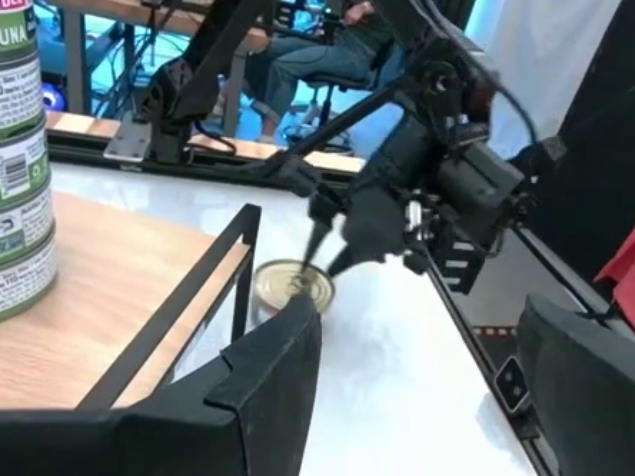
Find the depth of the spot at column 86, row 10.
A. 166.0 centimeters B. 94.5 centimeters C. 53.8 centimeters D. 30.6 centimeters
A. 166.0 centimeters

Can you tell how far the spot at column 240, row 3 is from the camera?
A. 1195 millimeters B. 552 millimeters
B. 552 millimeters

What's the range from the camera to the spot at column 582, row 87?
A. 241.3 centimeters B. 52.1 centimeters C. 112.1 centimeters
A. 241.3 centimeters

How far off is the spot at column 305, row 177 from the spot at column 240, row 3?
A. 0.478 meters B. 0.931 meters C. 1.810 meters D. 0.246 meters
D. 0.246 meters

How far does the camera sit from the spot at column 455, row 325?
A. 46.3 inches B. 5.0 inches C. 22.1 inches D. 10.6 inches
C. 22.1 inches

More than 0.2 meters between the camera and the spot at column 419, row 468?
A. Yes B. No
A. Yes

